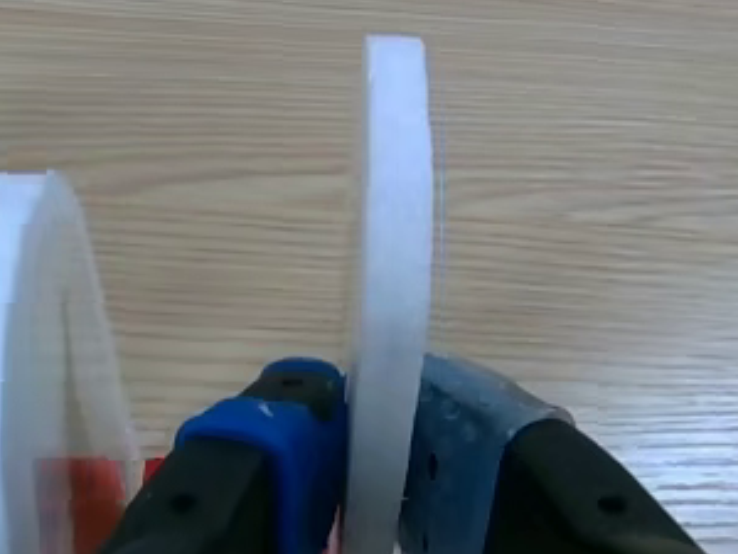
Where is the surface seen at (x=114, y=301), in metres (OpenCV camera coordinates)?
(-0.054, 0.005, 0.201)

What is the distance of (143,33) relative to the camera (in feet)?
0.823

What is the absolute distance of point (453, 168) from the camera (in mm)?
241

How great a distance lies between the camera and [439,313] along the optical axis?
8.39 inches

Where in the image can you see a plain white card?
(40, 370)

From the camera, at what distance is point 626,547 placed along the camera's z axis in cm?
9.8

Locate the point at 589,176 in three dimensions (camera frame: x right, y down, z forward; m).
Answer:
(0.054, -0.024, 0.247)

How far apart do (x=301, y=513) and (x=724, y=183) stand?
6.72 inches

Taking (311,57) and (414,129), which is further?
(311,57)

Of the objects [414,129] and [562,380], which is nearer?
[414,129]

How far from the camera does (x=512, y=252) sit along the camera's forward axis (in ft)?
0.747

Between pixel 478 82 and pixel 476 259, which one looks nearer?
pixel 476 259

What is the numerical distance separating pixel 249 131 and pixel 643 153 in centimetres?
10.0

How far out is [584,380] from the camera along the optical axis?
8.25 inches

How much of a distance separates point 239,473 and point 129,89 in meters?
0.150

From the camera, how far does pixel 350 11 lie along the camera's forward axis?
270 millimetres

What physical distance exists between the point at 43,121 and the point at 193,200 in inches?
1.67

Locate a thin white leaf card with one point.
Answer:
(387,318)

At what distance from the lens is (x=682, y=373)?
21.5cm
